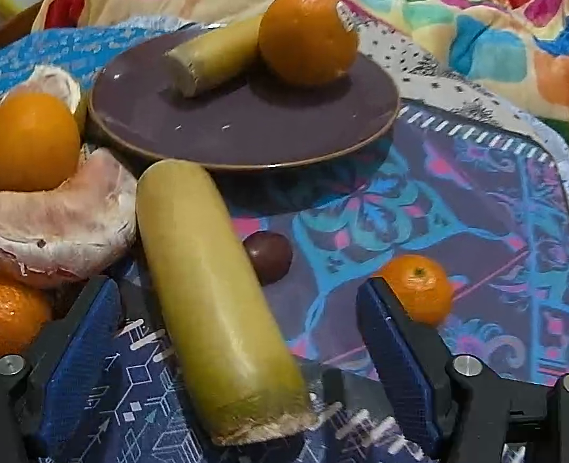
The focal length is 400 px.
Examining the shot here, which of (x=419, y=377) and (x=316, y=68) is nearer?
(x=419, y=377)

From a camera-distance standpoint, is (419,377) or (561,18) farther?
(561,18)

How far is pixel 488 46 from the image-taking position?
46.5 centimetres

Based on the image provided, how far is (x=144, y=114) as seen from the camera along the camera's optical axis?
0.225 metres

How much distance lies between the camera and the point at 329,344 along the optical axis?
0.149 metres

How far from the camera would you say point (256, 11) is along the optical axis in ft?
1.488

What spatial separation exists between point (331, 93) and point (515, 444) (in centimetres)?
22.6

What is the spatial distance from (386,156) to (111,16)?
21.39 inches

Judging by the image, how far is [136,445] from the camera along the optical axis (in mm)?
113

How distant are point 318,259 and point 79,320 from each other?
110 mm

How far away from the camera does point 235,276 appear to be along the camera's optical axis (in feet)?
0.426

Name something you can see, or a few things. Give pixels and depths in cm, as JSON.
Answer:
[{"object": "dark plum", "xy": [269, 256], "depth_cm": 16.0}, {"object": "long yellow-green stalk", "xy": [218, 300], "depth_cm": 12.3}, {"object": "dark round plate", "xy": [300, 130], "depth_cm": 22.6}]

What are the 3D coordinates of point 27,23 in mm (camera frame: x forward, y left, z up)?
(581, 486, 389)

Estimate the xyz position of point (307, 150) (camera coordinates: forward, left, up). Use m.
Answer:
(0.206, -0.012, 0.041)

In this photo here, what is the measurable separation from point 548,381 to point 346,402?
0.303ft

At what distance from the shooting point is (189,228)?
13.7cm

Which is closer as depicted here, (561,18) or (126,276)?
(126,276)

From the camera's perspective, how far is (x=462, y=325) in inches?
6.23
